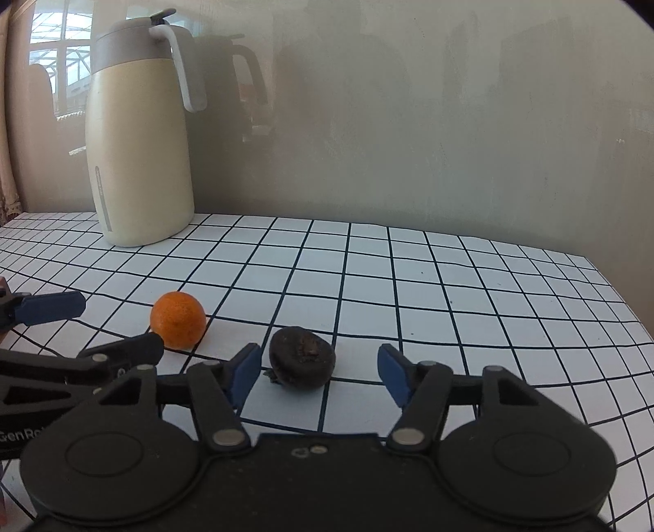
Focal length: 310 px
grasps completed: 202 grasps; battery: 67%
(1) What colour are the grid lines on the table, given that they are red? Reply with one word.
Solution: Black
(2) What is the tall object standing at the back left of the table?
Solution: A cream thermal jug
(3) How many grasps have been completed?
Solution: 202 grasps have been completed.
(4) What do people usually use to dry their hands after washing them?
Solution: A towel
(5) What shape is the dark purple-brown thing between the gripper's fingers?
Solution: Roughly round
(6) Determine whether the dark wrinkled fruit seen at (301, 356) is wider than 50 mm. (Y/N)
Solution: N.
